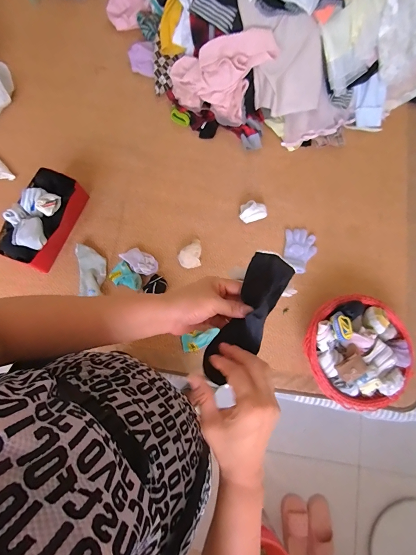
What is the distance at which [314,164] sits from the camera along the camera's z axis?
959mm

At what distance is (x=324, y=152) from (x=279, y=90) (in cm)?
24.0

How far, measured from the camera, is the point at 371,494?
3.801 ft

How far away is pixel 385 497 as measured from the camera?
45.11 inches

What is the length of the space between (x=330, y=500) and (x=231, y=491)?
120.5 cm

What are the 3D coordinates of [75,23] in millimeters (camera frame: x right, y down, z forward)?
(-470, -901, 1032)

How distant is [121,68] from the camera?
1.019 meters

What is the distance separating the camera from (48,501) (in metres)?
0.187

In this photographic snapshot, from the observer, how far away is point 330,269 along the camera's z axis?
915mm

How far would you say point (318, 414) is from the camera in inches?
50.11

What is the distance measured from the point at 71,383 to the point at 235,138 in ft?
2.941

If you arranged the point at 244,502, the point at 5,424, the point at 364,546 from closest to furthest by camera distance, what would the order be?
the point at 5,424 < the point at 244,502 < the point at 364,546

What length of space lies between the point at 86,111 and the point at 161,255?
62.0 cm

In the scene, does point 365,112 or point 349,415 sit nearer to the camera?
point 365,112

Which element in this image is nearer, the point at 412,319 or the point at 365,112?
the point at 412,319

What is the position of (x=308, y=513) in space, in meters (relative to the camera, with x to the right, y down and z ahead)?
(0.390, 0.916, 1.125)

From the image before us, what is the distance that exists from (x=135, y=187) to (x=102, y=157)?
0.158m

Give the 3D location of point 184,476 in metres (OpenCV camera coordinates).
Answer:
(-0.029, 0.250, 0.365)

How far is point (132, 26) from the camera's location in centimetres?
103.8

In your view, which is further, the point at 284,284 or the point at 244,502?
the point at 284,284

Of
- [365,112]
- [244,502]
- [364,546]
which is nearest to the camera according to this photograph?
[244,502]

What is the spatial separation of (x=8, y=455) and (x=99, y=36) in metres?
1.297

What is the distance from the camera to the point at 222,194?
38.41 inches
